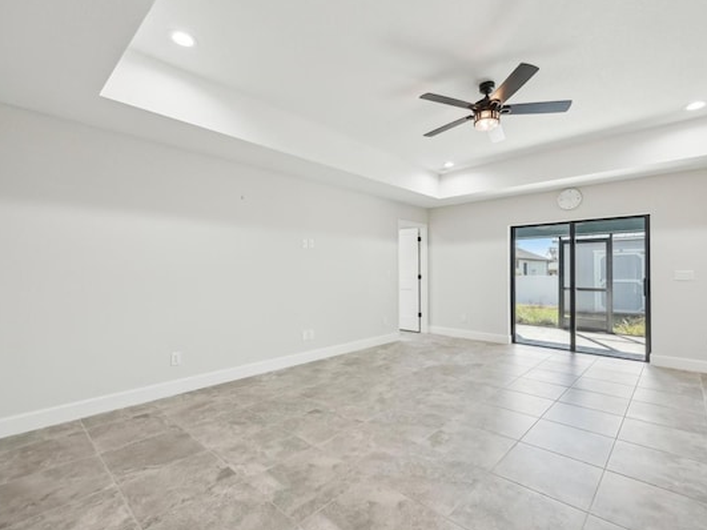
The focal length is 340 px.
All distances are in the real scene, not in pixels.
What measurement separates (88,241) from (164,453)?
1.98 metres

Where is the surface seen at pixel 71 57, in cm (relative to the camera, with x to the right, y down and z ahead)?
(-181, -133, 230)

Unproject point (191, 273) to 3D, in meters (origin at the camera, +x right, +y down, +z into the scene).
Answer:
(-1.76, 0.10, 3.82)

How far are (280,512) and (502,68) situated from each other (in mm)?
3581

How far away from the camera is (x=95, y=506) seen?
1.96 m

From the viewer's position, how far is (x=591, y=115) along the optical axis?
366 centimetres

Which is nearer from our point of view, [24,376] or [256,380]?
[24,376]

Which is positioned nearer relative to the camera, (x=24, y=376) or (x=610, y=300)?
(x=24, y=376)

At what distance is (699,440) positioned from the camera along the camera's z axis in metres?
2.48

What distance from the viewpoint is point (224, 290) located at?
4061mm

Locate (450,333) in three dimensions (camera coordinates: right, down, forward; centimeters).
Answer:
(193, 135, 663)

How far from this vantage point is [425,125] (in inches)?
160

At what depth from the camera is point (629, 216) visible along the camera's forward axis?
4736 millimetres

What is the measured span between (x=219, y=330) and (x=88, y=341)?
1172 millimetres

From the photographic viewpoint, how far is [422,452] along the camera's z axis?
2.43m

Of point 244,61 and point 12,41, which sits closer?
point 12,41

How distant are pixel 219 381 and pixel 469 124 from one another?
415cm

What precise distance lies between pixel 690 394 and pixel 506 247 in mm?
3124

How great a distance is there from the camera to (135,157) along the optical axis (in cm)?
347

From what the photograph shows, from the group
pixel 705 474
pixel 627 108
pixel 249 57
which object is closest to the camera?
pixel 705 474

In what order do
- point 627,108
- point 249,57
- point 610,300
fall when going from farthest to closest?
point 610,300 > point 627,108 > point 249,57

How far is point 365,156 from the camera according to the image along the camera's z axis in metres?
4.69

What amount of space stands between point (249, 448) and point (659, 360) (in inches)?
207
